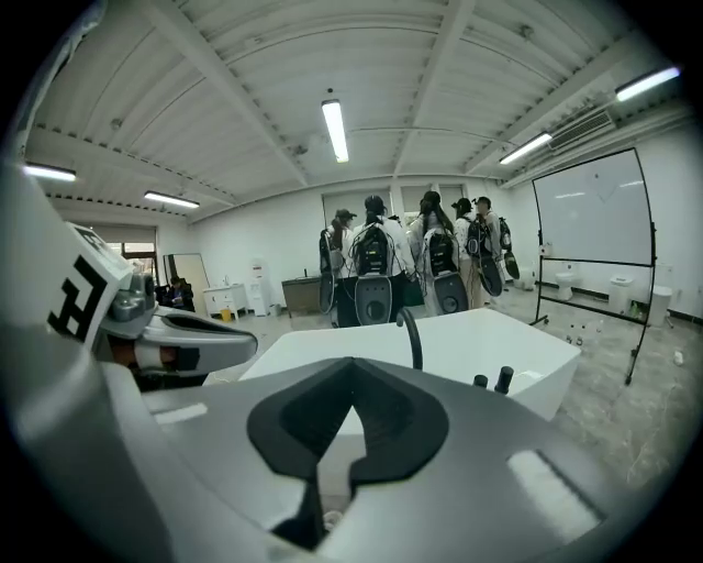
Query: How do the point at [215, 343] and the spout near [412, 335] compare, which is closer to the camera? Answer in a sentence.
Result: Checking the point at [215, 343] against the spout near [412, 335], the one with less depth is the point at [215, 343].
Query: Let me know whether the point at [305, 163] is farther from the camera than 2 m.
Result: yes
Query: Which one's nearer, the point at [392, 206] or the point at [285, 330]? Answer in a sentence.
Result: Of the two, the point at [392, 206] and the point at [285, 330], the one nearest the camera is the point at [285, 330].
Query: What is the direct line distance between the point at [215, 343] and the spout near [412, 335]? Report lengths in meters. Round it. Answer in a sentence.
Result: The 3D distance between the point at [215, 343] and the spout near [412, 335] comes to 0.4 m.
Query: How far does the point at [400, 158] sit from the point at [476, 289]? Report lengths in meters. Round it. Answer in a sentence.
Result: From the point at [476, 289] to the point at [400, 158] it is 2.4 m.
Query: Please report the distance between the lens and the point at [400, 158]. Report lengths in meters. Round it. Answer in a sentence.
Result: The point at [400, 158] sits 2.4 m from the camera.
